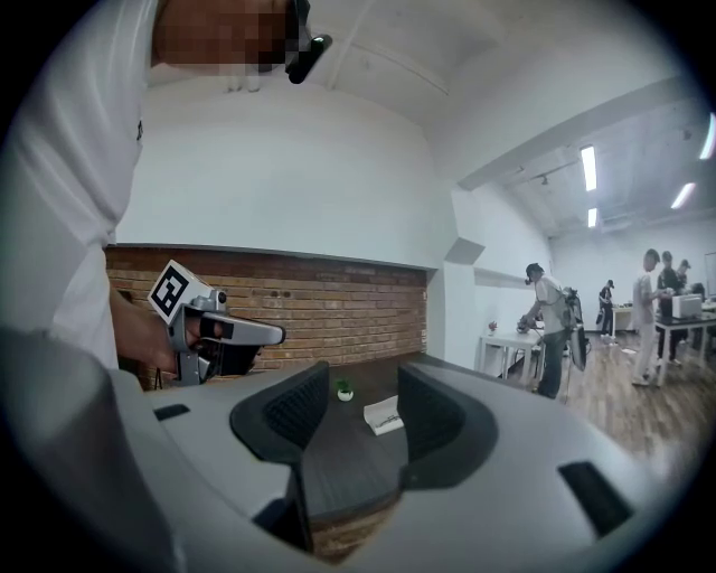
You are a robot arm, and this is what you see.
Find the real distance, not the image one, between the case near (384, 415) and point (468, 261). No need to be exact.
128cm
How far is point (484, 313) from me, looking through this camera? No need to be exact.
164cm
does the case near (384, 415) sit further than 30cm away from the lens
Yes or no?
yes
